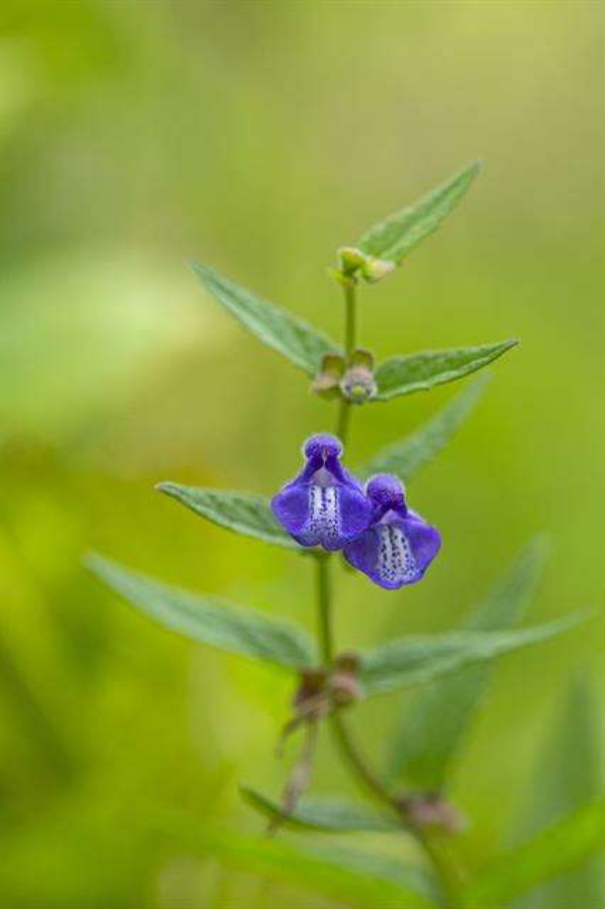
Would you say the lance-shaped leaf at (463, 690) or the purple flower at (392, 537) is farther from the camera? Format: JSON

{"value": "lance-shaped leaf"}

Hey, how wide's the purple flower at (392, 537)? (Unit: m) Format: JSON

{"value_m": 0.011}

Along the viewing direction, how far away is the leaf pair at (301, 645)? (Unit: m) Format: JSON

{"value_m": 0.268}

